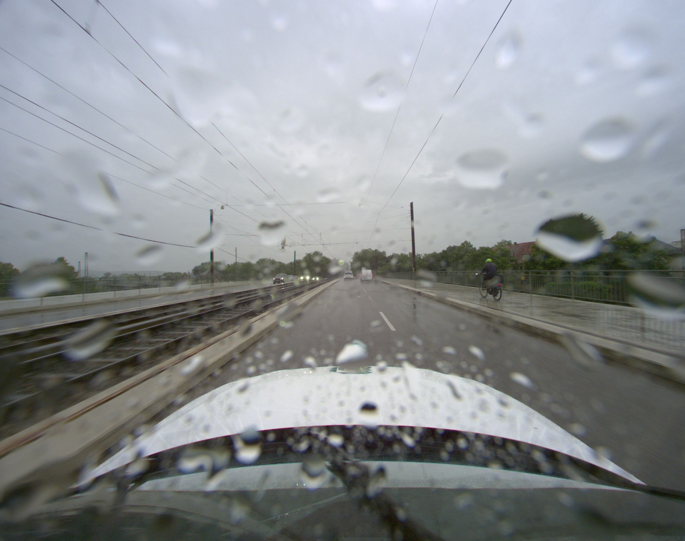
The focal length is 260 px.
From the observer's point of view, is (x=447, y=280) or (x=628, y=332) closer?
(x=628, y=332)

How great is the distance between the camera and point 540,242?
2418 inches

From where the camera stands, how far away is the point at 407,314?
8887 mm

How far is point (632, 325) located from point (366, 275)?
28555 mm

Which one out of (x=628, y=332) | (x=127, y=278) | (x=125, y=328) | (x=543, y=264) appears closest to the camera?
(x=628, y=332)

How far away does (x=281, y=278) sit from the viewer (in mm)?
41497

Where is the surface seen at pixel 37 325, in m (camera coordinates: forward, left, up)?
(7.48, 9.03, -1.63)

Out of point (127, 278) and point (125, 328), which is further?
point (127, 278)

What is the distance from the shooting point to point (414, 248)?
124 ft

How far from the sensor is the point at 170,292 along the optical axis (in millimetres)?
22676

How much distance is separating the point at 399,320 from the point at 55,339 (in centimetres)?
825

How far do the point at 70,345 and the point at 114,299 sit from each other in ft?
52.5

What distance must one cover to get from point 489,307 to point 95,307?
21947mm

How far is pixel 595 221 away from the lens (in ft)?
233

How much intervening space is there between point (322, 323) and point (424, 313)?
3.70 m

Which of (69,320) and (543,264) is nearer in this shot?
(69,320)

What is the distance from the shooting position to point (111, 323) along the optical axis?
809 cm

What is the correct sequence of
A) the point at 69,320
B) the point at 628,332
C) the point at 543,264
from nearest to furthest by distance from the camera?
the point at 628,332, the point at 69,320, the point at 543,264

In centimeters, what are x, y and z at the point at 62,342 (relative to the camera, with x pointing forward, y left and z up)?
(520, 579, -147)

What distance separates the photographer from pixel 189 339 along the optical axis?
553cm

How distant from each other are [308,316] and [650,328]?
844cm

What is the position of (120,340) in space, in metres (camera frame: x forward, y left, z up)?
(5.54, 4.90, -1.54)

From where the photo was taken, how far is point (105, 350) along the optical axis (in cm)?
503
